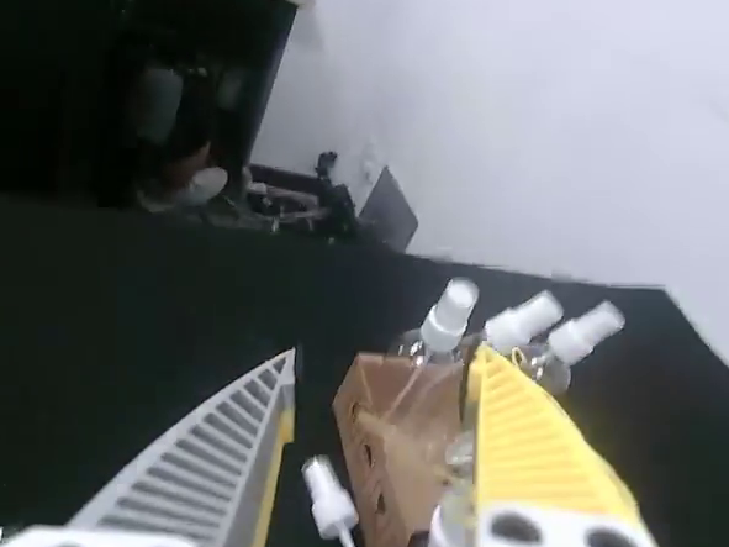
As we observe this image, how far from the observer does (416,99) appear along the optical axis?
4.643 feet

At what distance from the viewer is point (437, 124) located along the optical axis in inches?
51.83

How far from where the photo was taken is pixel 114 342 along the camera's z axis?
1.236 feet

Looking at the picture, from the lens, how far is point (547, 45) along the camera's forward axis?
1020mm

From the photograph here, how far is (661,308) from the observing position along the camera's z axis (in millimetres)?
717

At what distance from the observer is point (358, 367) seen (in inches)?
15.53

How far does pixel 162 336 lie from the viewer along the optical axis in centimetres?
39.5

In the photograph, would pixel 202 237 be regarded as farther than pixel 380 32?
No

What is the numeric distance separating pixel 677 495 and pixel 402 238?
100.3 centimetres

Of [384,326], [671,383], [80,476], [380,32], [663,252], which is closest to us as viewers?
[80,476]

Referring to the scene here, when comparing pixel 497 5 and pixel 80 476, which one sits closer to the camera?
pixel 80 476

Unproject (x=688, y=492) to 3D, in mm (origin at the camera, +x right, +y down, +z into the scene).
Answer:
(272, 183, 479)

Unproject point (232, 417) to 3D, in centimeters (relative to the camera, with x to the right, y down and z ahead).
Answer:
(-2.4, 2.6, 10.1)

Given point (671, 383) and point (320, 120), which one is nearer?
point (671, 383)

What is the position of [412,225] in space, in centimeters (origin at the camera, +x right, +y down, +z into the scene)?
(11.9, -11.9, 138.0)

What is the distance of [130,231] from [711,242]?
2.275 feet

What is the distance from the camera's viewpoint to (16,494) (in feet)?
0.936

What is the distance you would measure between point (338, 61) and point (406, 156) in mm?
463

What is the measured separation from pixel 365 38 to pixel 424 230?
664 mm

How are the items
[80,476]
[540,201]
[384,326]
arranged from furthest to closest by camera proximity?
[540,201], [384,326], [80,476]

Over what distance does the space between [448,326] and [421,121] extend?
114.0 cm

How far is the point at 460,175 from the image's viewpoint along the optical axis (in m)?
1.217

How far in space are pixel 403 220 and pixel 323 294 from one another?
3.117ft
